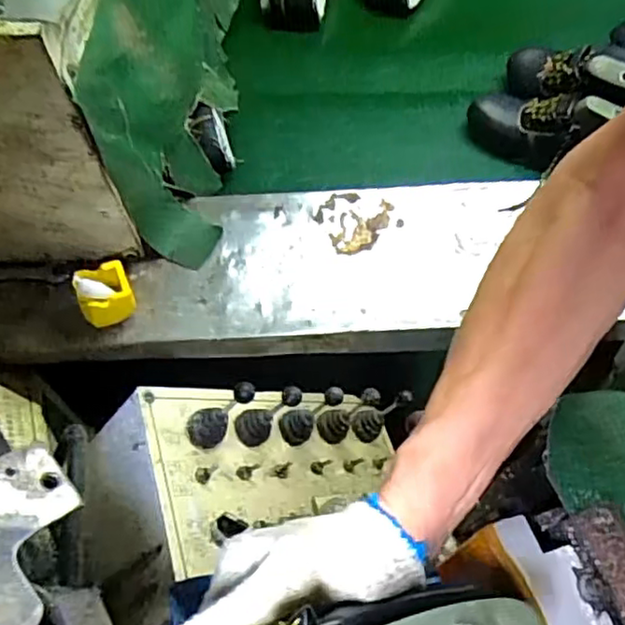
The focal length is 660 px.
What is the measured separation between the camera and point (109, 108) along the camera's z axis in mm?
746

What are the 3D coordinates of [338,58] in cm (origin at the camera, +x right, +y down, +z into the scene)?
(4.9, -45.8, 119.1)

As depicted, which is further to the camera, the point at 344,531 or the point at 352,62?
the point at 352,62

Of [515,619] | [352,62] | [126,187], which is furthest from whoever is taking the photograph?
[352,62]

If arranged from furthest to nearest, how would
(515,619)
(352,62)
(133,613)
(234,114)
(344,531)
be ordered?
(352,62)
(234,114)
(133,613)
(344,531)
(515,619)

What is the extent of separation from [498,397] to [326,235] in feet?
1.835

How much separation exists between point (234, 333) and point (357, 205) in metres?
0.250

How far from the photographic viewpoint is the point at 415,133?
1064 millimetres

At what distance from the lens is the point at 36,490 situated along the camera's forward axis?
371 mm

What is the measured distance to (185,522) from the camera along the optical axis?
24.85 inches

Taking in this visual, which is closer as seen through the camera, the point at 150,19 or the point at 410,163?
the point at 150,19

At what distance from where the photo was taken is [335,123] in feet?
3.527

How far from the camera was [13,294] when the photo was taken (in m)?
0.884

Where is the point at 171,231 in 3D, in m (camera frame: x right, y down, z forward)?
(-0.182, -0.106, 0.882)

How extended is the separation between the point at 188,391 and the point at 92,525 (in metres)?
0.169

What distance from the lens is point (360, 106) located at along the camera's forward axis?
1103 millimetres

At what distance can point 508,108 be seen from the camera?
1.025 metres

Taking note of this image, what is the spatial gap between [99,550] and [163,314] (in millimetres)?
286

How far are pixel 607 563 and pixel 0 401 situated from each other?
0.741 meters

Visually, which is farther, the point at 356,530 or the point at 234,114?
the point at 234,114

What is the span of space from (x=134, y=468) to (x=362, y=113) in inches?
27.35

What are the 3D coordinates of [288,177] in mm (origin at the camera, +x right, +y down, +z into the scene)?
(-36, -209, 1035)

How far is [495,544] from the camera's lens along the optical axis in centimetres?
36.8
